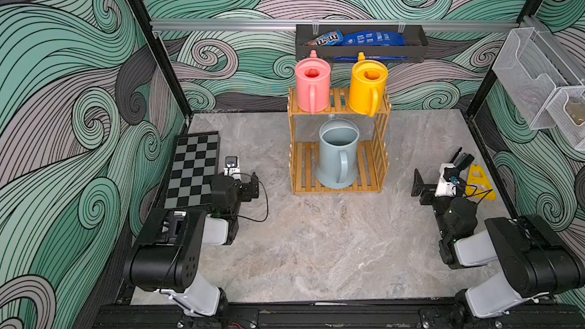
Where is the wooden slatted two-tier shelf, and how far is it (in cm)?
(373, 160), 105.5 cm
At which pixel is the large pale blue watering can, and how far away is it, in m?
(339, 142), 0.846 m
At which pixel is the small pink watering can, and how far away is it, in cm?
(313, 76), 76.6 cm
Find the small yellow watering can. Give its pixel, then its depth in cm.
(367, 78), 75.9 cm
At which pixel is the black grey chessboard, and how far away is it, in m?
(196, 154), 1.054 m
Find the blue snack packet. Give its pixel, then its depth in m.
(395, 38), 0.940 m
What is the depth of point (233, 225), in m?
0.732
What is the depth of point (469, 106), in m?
1.248
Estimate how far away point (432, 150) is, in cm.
110.9
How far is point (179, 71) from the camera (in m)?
1.142
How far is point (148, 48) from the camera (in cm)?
101.3
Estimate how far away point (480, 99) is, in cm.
119.6
